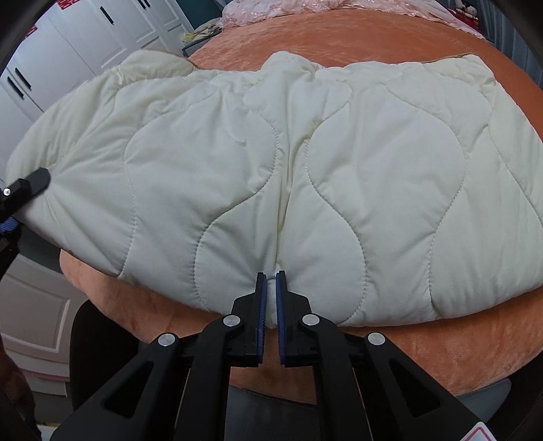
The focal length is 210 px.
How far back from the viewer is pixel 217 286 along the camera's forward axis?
109 mm

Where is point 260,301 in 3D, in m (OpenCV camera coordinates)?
(-0.005, 0.032, 0.090)

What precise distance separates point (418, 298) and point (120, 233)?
174 millimetres

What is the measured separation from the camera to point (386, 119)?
0.102m

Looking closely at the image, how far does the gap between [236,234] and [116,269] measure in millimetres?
85

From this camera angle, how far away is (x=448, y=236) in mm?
78

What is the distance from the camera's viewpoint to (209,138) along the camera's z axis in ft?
0.401

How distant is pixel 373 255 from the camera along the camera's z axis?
0.317ft

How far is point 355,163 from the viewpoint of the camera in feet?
0.348

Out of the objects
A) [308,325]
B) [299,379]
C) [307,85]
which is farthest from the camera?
[307,85]

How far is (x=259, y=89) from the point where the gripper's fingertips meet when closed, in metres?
0.150

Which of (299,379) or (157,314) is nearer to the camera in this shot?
(299,379)

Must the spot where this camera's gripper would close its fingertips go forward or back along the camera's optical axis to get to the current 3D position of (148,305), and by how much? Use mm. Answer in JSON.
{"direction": "forward", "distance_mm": 42}

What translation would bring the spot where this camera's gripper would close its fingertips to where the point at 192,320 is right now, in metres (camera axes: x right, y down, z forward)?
(-0.067, 0.039, 0.023)

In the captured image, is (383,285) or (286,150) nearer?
(383,285)

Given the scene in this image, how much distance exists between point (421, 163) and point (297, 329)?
0.102 metres

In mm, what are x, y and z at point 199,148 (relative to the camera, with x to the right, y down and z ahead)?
(-45, -50, 118)

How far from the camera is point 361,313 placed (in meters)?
0.101

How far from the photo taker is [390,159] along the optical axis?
0.317 feet

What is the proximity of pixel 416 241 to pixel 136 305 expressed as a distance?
0.794 ft

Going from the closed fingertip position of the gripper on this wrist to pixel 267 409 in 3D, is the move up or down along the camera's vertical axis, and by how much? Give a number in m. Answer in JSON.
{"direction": "down", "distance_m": 0.102}

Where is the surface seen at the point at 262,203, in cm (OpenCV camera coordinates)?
(-0.5, -1.3, 11.2)

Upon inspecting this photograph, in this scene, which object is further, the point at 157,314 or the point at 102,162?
the point at 157,314

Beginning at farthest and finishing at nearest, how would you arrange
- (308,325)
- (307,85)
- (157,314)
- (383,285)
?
(157,314) → (307,85) → (383,285) → (308,325)

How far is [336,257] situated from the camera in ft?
0.329

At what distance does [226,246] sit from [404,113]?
13.4 centimetres

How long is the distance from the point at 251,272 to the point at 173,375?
0.069 meters
